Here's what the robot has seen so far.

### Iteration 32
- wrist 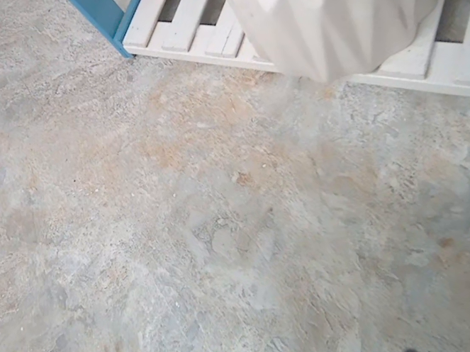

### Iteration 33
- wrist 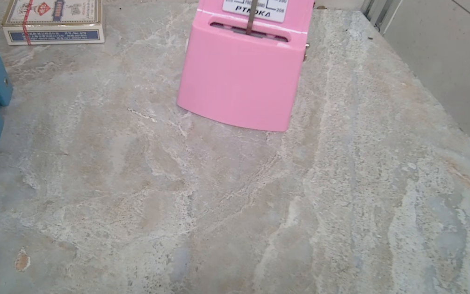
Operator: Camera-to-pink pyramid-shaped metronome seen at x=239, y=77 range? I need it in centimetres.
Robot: approx. 22.6 cm
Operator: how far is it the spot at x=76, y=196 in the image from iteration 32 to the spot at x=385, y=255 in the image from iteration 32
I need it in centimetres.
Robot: approx. 18.4 cm
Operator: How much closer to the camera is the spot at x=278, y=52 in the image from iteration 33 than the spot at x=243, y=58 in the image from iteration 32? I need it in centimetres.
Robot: 4.6 cm
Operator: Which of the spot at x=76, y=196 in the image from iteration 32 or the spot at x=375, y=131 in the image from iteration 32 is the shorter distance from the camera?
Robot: the spot at x=375, y=131 in the image from iteration 32
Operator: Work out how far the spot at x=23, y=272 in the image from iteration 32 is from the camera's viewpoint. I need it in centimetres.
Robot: approx. 30.0 cm
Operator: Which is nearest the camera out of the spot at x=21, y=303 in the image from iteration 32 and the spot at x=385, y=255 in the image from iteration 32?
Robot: the spot at x=385, y=255 in the image from iteration 32
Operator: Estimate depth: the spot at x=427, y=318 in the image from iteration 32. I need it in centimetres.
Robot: approx. 20.8 cm
